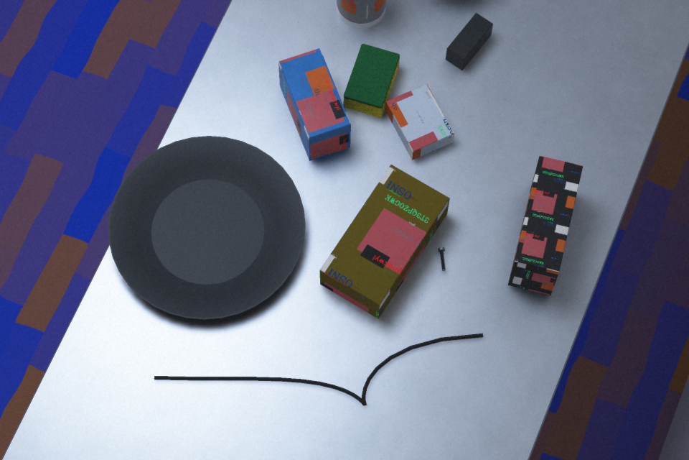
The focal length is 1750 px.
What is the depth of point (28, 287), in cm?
305.6
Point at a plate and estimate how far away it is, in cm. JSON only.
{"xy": [207, 227], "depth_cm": 236.1}
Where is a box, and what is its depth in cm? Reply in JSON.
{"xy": [545, 226], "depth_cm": 227.2}
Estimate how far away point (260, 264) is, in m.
2.338
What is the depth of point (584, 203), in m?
2.383
